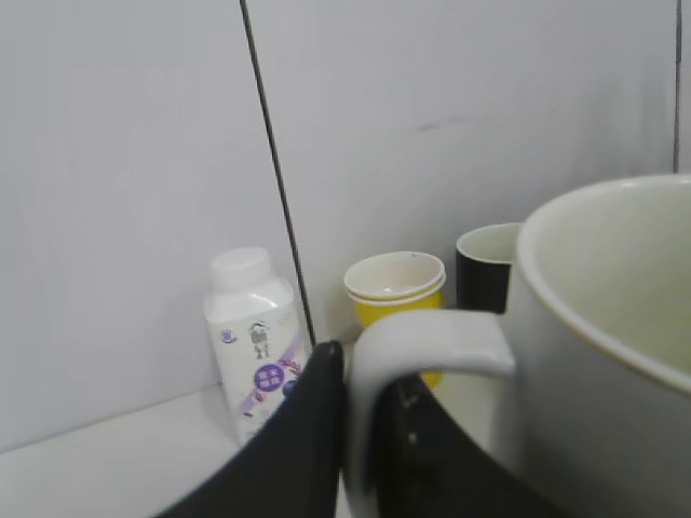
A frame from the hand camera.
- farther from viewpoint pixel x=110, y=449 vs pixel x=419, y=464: pixel x=110, y=449
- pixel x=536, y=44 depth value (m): 0.452
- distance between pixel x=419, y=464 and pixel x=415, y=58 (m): 0.389
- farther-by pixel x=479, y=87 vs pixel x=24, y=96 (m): 0.107
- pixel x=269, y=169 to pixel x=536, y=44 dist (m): 0.250
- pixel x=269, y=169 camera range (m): 0.401
